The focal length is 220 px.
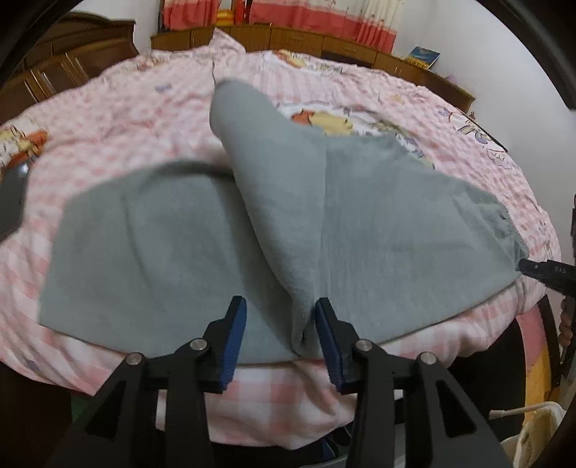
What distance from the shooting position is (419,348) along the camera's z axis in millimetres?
135

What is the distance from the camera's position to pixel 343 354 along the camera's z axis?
7.4 cm

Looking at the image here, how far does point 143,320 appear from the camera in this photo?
12.6cm

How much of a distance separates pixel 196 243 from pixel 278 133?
0.106 m

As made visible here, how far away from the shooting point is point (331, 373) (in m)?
0.077

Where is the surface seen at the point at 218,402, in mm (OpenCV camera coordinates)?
(-39, 101, 113)

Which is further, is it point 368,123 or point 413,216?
point 368,123

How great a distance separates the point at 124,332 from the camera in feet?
0.393

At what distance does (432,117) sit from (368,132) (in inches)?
20.32

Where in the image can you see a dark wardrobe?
[54, 65]

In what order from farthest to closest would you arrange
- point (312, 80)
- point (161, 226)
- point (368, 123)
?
point (312, 80) → point (368, 123) → point (161, 226)

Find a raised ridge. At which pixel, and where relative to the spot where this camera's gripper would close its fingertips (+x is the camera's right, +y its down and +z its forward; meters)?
[274,202], offset (-0.003, -0.063, 0.009)

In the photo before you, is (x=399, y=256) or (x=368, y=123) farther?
(x=368, y=123)

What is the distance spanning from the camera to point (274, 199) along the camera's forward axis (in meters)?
0.140

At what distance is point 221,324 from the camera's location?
0.091m

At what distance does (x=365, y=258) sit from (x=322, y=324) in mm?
85

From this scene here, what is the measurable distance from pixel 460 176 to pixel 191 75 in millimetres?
693

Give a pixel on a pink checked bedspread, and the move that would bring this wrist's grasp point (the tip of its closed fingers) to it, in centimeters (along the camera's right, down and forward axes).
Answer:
(126, 119), offset (-27.3, -26.3, 14.6)

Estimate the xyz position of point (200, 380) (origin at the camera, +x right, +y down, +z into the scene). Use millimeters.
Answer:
(-27, 46, 62)

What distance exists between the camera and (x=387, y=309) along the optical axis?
0.480 feet
